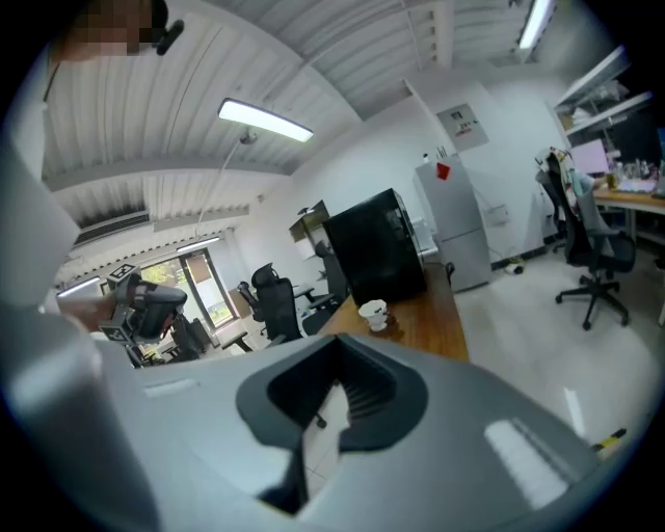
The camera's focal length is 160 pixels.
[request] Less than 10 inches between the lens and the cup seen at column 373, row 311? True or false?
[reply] False.
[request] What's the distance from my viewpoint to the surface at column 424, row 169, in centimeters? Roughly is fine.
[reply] The surface at column 424, row 169 has a depth from the camera of 134 centimeters.
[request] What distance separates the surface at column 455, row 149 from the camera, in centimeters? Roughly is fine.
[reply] Relative to the camera, the surface at column 455, row 149 sits at a depth of 135 centimeters.
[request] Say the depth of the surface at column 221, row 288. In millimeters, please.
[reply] The surface at column 221, row 288 has a depth from the camera of 4060 millimeters.
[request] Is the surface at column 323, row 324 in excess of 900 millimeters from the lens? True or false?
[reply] True.
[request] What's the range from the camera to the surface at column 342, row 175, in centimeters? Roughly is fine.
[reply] The surface at column 342, row 175 appears at a camera distance of 235 centimeters.
